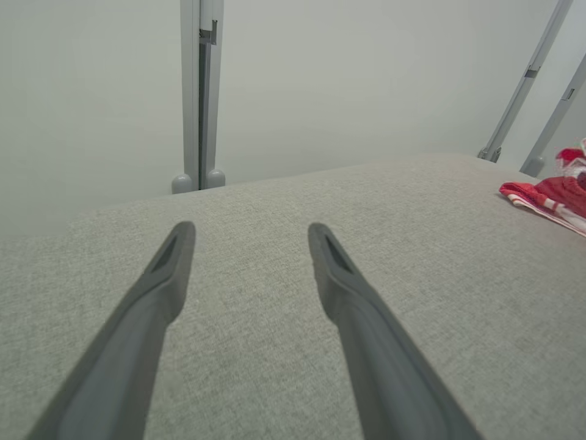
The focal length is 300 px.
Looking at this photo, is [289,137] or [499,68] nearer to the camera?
[289,137]

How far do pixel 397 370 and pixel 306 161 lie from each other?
67.7cm

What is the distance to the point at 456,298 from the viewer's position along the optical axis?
20.4 centimetres

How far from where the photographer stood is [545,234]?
304 mm

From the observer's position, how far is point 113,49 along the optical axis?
0.389 m

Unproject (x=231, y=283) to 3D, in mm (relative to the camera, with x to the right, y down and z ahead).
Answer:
(-38, 40, 183)

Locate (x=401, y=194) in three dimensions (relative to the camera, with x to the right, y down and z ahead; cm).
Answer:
(11.8, -2.9, 33.9)

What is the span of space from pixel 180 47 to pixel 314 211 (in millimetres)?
365

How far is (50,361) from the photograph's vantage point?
0.124 metres

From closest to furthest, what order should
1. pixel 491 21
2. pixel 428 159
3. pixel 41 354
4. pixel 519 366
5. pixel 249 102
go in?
1. pixel 41 354
2. pixel 519 366
3. pixel 428 159
4. pixel 249 102
5. pixel 491 21

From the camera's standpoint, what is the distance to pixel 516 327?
7.54 inches

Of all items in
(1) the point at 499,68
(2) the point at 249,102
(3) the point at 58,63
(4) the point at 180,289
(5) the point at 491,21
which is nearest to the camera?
(4) the point at 180,289

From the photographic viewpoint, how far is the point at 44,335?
0.134 m

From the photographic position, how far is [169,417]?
0.384ft

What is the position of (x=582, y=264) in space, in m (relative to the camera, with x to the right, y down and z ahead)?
(0.244, 0.037, 0.268)

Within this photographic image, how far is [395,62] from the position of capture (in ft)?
2.266

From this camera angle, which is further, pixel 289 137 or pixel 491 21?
pixel 491 21

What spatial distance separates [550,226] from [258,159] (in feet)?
1.586

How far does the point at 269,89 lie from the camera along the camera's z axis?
1.848ft

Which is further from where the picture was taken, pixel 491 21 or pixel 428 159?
pixel 491 21

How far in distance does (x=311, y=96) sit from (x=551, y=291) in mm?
524

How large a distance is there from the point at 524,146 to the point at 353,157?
0.713 m

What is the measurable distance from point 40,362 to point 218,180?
0.502 m
